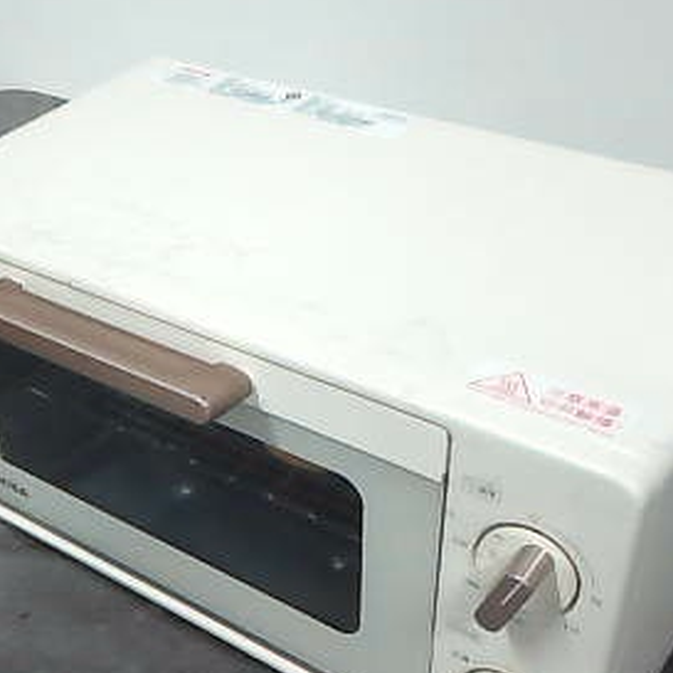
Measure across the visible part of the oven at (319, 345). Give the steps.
Physical size ≈ 26.8 cm
Opposite edges: (173, 612), (442, 125)
Apparent size = sqrt((442 - 173)^2 + (612 - 125)^2) = 556 px
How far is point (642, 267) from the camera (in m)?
0.427
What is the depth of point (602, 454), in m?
0.342
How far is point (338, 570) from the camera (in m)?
0.484
